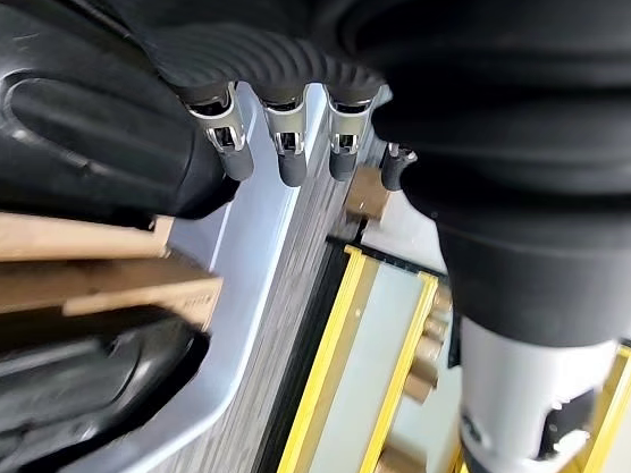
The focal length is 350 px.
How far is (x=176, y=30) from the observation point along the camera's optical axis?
8.0 centimetres

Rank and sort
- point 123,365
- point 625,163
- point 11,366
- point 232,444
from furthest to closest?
point 232,444
point 123,365
point 11,366
point 625,163

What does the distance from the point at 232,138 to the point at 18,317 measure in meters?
0.298

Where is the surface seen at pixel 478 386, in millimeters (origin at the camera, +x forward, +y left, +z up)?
(68, -32, -29)

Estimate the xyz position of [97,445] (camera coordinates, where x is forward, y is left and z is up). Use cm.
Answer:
(37.3, 23.7, -22.7)

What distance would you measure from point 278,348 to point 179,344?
1009 mm

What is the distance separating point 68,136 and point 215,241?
236 mm

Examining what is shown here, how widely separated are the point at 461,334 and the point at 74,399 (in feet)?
1.308

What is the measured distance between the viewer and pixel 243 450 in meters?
1.351

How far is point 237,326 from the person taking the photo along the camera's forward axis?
1.667 ft

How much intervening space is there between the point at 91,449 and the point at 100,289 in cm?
17.3

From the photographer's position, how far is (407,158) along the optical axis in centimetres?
14.7

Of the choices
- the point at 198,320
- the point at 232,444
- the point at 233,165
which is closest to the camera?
the point at 233,165

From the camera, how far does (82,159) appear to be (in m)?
0.340

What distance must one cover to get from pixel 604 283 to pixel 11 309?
404 millimetres

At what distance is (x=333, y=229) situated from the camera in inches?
58.56

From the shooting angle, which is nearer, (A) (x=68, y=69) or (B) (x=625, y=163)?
(B) (x=625, y=163)

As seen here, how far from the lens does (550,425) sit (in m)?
0.062

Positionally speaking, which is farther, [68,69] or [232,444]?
[232,444]

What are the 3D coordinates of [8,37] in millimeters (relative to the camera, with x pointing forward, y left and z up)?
(271, 234, 151)

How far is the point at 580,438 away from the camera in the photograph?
6.5cm

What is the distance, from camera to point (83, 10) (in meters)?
0.305

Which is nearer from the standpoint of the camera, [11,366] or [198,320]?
[11,366]
